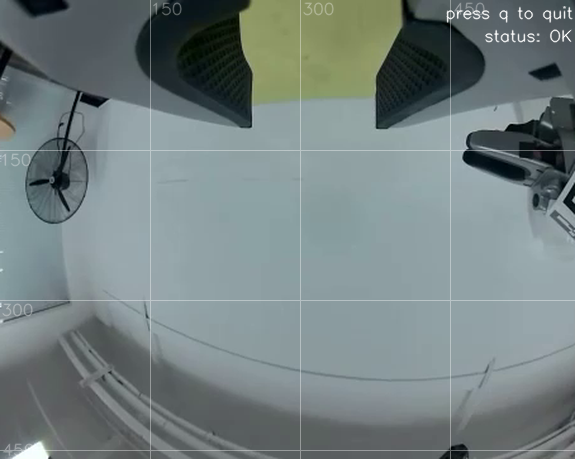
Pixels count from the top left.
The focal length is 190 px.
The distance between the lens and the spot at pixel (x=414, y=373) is 77 centimeters.
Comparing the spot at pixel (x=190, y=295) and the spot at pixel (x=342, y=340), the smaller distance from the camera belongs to the spot at pixel (x=342, y=340).
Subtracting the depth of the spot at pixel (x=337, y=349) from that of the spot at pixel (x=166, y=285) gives 33 centimeters.
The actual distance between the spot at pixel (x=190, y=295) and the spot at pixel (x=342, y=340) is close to 95 centimeters.
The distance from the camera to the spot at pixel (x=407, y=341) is 78 centimeters.
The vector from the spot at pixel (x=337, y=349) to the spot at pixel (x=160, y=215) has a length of 135 centimeters.
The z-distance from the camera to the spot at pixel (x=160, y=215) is 118 centimeters.
